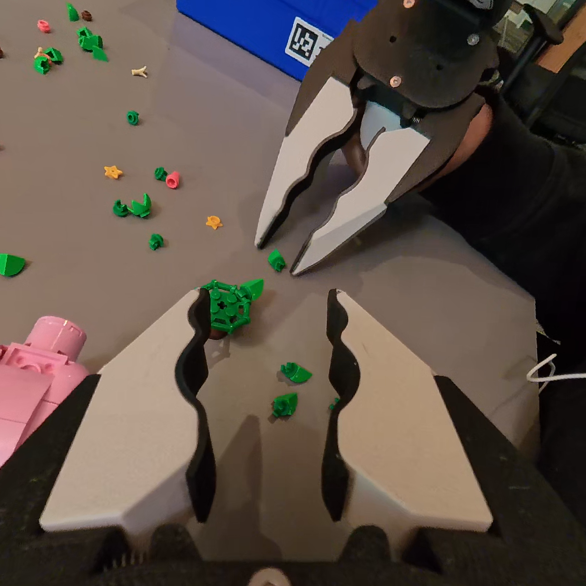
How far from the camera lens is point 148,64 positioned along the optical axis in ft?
1.046

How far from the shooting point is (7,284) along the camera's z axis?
0.546 ft

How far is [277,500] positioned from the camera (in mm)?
153

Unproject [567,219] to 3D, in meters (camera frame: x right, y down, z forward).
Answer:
(0.203, -0.051, 0.302)

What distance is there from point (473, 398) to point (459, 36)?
0.652 ft

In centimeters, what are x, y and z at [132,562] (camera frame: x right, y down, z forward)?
(-2.7, 4.6, 5.9)

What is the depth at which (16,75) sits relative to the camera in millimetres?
253

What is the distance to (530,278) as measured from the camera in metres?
0.324

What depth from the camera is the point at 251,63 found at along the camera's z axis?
0.390 m

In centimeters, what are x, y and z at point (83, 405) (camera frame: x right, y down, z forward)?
(-4.6, 2.5, 7.9)

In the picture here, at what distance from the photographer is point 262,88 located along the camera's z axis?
368 millimetres

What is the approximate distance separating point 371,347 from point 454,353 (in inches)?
6.79

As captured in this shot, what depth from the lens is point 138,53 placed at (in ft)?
1.065

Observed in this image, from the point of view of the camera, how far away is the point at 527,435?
0.757 feet
